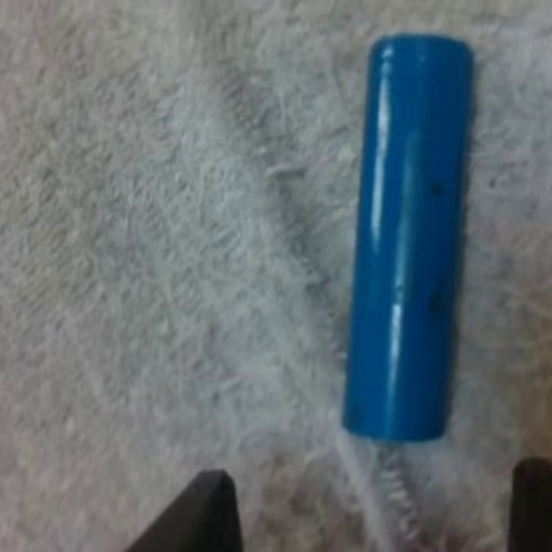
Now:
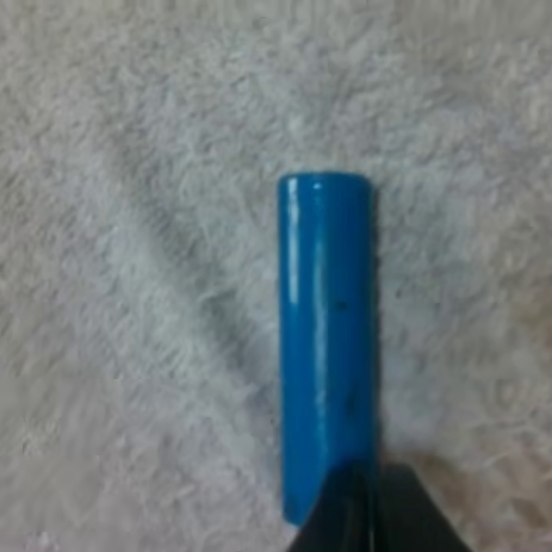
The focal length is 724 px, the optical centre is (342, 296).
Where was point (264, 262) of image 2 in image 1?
[342, 139]
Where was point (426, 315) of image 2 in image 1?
[518, 211]
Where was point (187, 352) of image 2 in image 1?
[247, 233]
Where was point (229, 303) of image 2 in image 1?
[298, 183]
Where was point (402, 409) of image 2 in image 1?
[478, 312]
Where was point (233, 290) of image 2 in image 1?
[304, 168]
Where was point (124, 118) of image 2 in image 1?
out of view
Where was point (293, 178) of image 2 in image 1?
[391, 42]
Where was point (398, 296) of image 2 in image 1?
[491, 186]
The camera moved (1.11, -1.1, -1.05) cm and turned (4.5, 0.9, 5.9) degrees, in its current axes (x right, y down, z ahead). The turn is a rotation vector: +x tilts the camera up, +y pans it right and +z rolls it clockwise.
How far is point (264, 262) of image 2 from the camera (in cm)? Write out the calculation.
In image 1: (342, 139)
Lens distortion: small
With the camera's turn undone = (342, 139) rotated by (-4.5, -0.9, -5.9) degrees = (318, 199)
Parallax in y = 199 - 262 = -63 px
Pixels from centre = 199 - 296 = -97 px
Depth = (focal length · move down - pixels from centre · move ahead) / parallax = (724 · (-1.1) - (-97) · (-1.05)) / (-63) = (-796.4 - 101.85) / (-63) = -898.25 / (-63) = 14.3 cm
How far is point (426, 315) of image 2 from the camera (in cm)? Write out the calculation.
In image 1: (518, 211)
Lens distortion: small
With the camera's turn undone = (518, 211) rotated by (-4.5, -0.9, -5.9) degrees = (498, 252)
Parallax in x = 498 - 426 = 72 px
Pixels from centre = 498 - 342 = 156 px
Depth = (focal length · move right - pixels from centre · move ahead) / parallax = (724 · 1.11 - 156 · (-1.05)) / 72 = (803.64 - (-163.8)) / 72 = 967.44 / 72 = 13.4 cm
